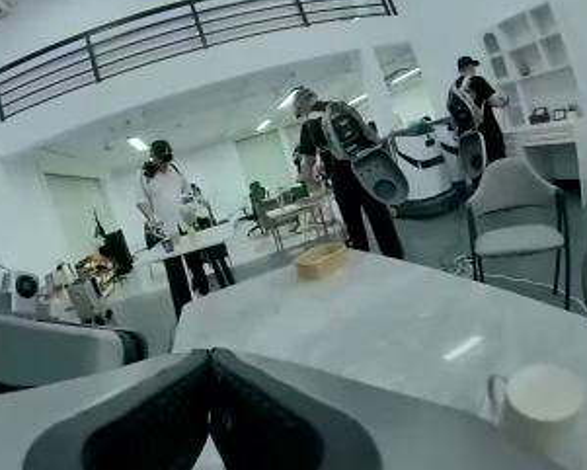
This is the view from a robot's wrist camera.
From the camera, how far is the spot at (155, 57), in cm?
312.7
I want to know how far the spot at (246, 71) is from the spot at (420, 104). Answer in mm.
2959
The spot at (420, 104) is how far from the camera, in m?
4.697
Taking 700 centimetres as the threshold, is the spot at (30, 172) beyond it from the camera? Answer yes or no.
No
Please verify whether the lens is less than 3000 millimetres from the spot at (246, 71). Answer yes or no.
No
